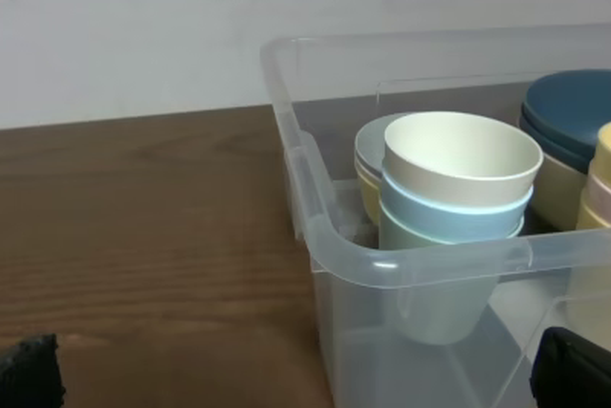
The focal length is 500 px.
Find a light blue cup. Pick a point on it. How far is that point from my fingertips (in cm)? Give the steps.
Where the fingertips would meet: at (282, 356), depth ≈ 9.5 cm
Light blue cup: at (448, 223), depth ≈ 23.3 cm
Forward = object depth − fingertip depth = 23.3 − 9.5 = 13.8 cm
Right of the fingertips ≈ 7.7 cm
Down from the fingertips ≈ -1.4 cm
Straight-line distance = √(forward² + right² + down²) = √(13.8² + 7.7² + (-1.4)²) = 15.9 cm
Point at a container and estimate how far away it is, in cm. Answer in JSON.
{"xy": [417, 391], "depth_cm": 23.1}
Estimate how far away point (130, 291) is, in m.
0.351
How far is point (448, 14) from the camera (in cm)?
59.1
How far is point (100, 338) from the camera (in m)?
0.315
